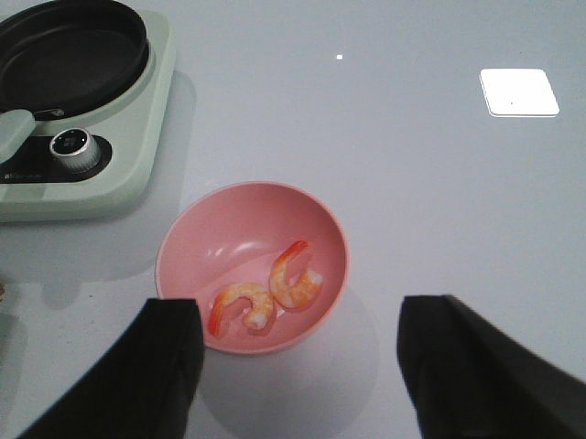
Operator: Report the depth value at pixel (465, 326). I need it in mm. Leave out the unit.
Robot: 93
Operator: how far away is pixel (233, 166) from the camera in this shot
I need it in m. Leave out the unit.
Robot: 0.440
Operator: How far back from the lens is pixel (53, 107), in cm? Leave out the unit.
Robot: 38.9
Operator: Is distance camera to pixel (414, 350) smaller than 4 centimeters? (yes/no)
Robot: no
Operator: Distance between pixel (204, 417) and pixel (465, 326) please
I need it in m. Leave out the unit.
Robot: 0.269
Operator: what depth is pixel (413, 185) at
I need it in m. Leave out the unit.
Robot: 0.418
